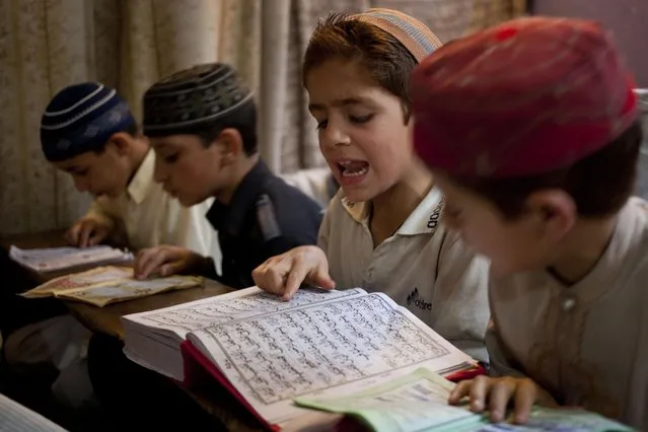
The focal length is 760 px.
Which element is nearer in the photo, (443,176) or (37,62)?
(443,176)

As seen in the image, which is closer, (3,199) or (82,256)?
(82,256)

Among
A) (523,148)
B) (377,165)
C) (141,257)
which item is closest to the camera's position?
(523,148)

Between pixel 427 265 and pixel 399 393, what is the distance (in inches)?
16.9

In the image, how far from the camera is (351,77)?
48.0 inches

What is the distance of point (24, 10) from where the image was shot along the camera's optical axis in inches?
84.0

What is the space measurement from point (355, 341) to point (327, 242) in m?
0.48

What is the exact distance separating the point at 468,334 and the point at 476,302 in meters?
0.05

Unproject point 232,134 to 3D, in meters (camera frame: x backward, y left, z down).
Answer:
(-1.79, 0.21, -0.19)

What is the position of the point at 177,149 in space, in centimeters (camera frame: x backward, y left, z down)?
(-178, 34, -16)

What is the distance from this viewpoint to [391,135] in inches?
49.1

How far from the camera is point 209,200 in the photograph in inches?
90.0

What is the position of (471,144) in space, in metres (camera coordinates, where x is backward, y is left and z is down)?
(-0.71, -0.14, -0.07)

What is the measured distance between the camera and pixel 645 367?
0.81m

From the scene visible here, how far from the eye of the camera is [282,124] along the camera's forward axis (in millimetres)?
2475

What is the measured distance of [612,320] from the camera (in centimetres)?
82

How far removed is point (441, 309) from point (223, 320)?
337mm

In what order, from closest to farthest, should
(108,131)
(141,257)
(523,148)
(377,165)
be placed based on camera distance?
1. (523,148)
2. (377,165)
3. (141,257)
4. (108,131)

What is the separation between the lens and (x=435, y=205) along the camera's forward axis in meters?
1.28

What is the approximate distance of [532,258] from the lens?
78cm

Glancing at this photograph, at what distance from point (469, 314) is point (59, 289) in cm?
89

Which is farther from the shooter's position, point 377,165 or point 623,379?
point 377,165

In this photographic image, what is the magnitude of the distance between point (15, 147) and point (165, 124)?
728 millimetres
